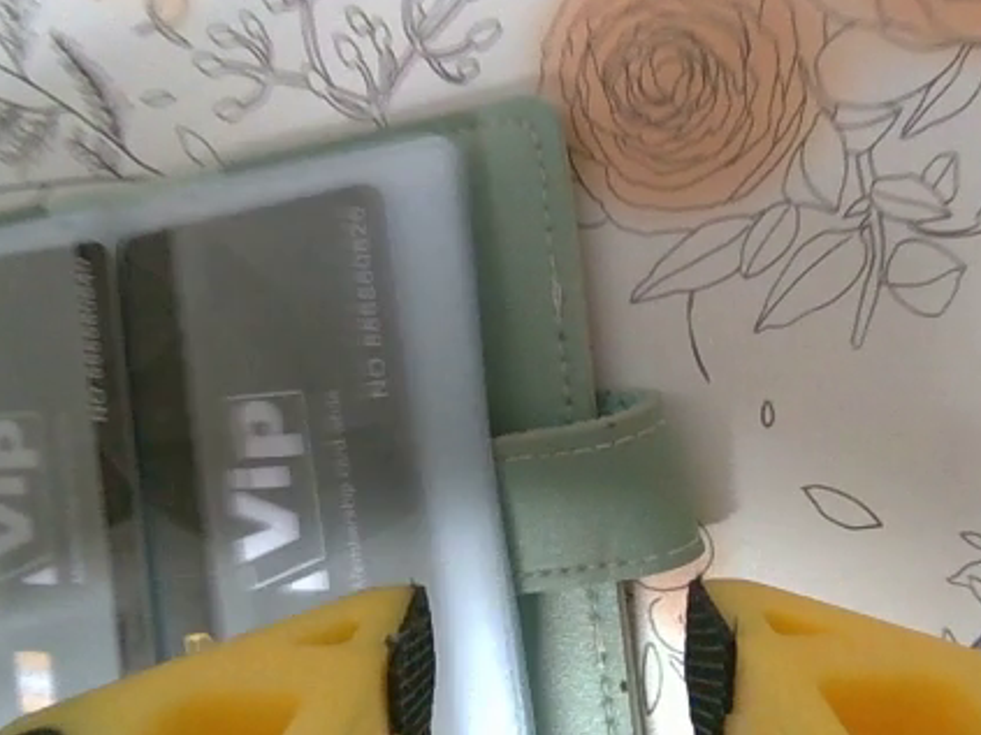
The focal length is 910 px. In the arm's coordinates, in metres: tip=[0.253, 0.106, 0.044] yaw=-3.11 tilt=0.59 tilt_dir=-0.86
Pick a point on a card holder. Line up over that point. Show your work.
Card holder: at (555, 351)
Going straight down, the gripper lands at: (630, 559)
Error right in the picture ≈ -0.012 m
Error up in the picture ≈ 0.026 m
Picture right, in the arm's axes = (cos(yaw), sin(yaw)) = (cos(-3.11), sin(-3.11)) = (-1.000, -0.032)
Picture up, in the arm's axes = (-sin(yaw), cos(yaw)) = (0.032, -1.000)
Move = error right * picture right + error up * picture up = -0.012 * (-1.000, -0.032) + 0.026 * (0.032, -1.000) = (0.013, -0.026) m
Goal = tip + move = (0.253, 0.106) + (0.013, -0.026) = (0.266, 0.080) m
Distance to move = sqrt(0.013^2 + (-0.026)^2) = 0.029 m
Lined up before the move (within 0.02 m)? 0.029 >= 0.02, so no
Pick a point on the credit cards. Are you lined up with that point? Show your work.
Credit cards: at (265, 397)
Going straight down, the gripper lands at: (630, 559)
Error right in the picture ≈ -0.057 m
Error up in the picture ≈ 0.019 m
Picture right, in the arm's axes = (cos(yaw), sin(yaw)) = (cos(-3.11), sin(-3.11)) = (-1.000, -0.032)
Picture up, in the arm's axes = (-sin(yaw), cos(yaw)) = (0.032, -1.000)
Move = error right * picture right + error up * picture up = -0.057 * (-1.000, -0.032) + 0.019 * (0.032, -1.000) = (0.058, -0.017) m
Goal = tip + move = (0.253, 0.106) + (0.058, -0.017) = (0.311, 0.089) m
Distance to move = sqrt(0.058^2 + (-0.017)^2) = 0.060 m
Lined up (within 0.02 m)? 0.060 >= 0.02, so no
